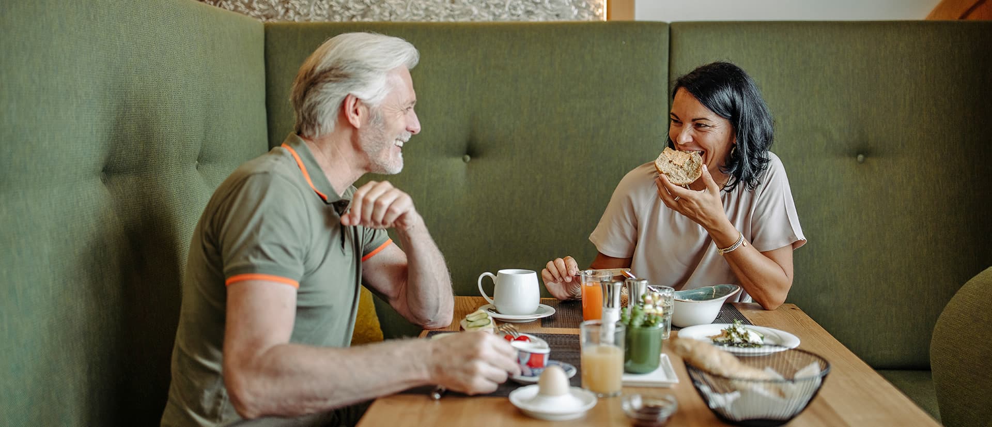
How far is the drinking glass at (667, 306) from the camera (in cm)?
142.2
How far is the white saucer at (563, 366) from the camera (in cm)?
116.6
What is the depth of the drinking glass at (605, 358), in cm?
108.4
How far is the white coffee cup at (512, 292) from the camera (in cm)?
159.3
